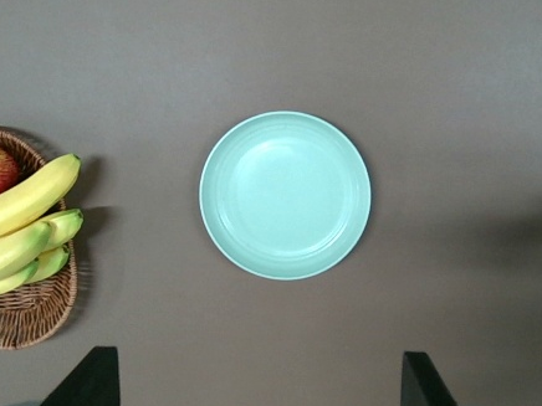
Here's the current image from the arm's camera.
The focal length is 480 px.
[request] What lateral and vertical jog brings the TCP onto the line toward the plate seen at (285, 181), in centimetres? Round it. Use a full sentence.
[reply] The sideways and vertical offset from the gripper's axis to the plate seen at (285, 181) is 0 cm to the right and 4 cm up.
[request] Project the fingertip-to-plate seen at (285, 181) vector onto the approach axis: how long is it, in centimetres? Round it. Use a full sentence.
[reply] The axial distance from the jaws to the plate seen at (285, 181) is 42 cm.
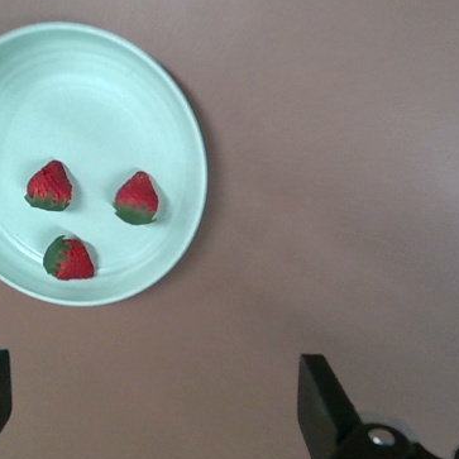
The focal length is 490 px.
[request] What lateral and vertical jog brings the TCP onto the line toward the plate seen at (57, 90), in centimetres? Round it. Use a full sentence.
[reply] The sideways and vertical offset from the gripper's axis to the plate is 8 cm to the left and 12 cm up.
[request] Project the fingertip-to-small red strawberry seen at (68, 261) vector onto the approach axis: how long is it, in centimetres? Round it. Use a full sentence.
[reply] The axial distance from the jaws to the small red strawberry seen at (68, 261) is 19 cm.
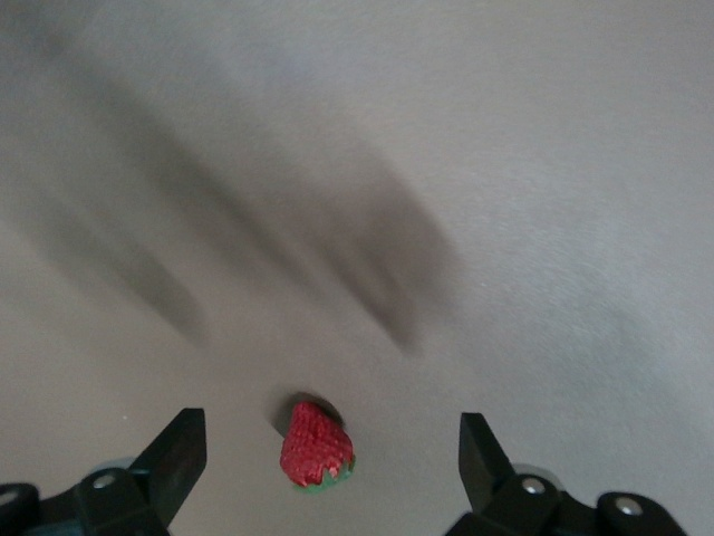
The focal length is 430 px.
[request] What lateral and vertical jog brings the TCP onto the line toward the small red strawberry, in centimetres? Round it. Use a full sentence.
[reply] The sideways and vertical offset from the gripper's axis to the small red strawberry is 1 cm to the left and 2 cm down.
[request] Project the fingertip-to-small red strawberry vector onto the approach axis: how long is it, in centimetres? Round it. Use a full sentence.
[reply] The axial distance from the jaws to the small red strawberry is 2 cm.
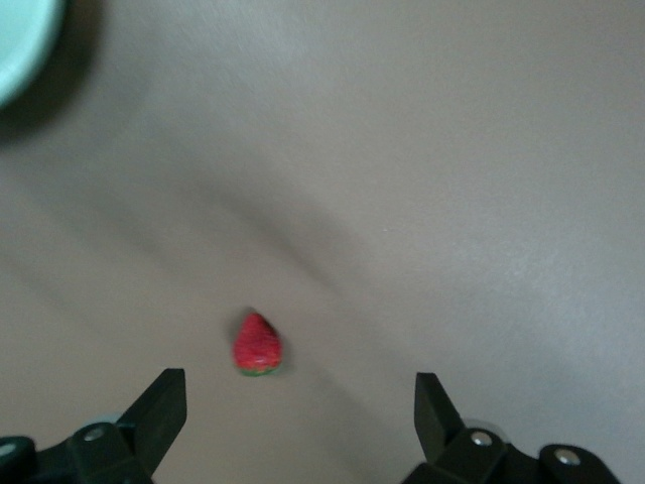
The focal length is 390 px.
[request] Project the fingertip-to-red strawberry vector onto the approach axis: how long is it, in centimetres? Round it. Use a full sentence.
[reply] The axial distance from the jaws to the red strawberry is 7 cm.
